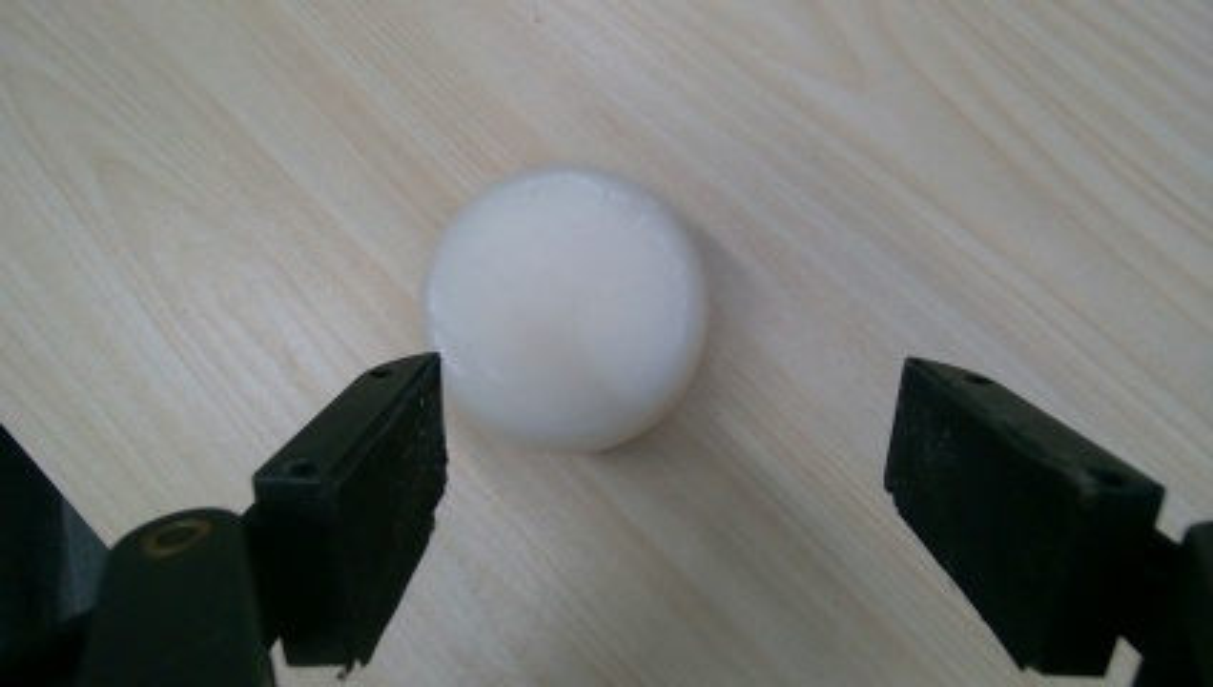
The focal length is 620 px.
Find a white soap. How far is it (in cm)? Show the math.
Position in the image: (565, 304)
Opposite edges: (427, 310), (708, 310)
Apparent span = 708 - 427 = 281 px
Physical span ~ 6.1 cm
Distance = focal length * physical span / apparent span = 620 * 6.1 / 281 = 13.5 cm
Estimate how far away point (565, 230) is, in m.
0.135
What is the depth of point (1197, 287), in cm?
16.3
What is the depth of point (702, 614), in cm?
15.9
